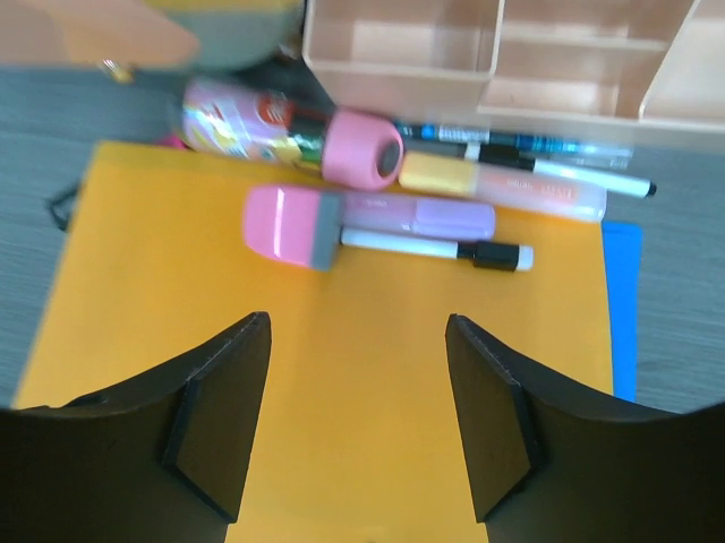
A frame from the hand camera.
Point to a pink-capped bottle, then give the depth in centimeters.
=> (283,131), 24.6 centimetres
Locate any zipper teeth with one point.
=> I can't tell, because I don't see any zipper teeth.
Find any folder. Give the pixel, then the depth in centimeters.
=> (341,396), 23.8 centimetres
